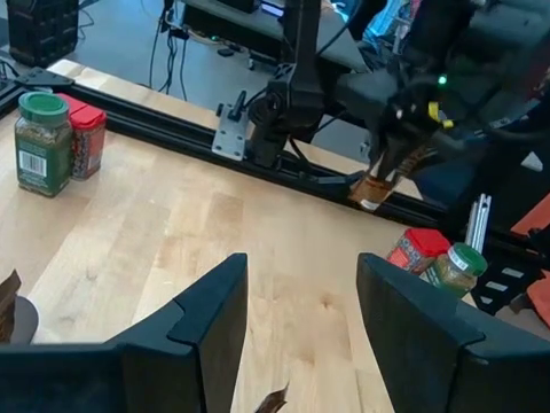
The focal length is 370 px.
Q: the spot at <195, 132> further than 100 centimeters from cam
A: no
